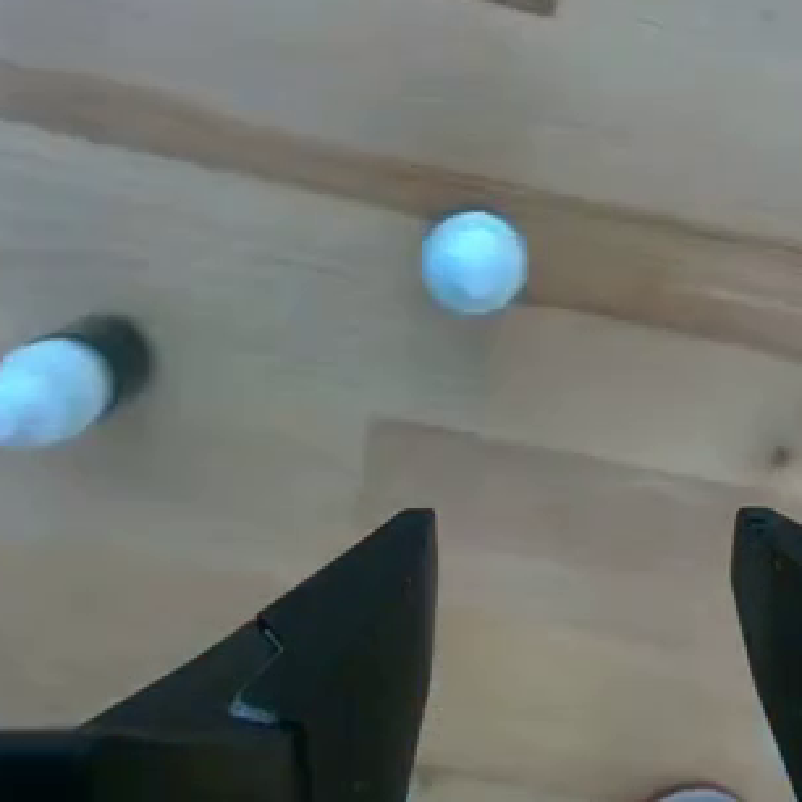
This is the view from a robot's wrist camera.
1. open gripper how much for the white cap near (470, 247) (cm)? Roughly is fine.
2 cm
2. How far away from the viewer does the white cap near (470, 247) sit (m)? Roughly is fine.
0.14 m
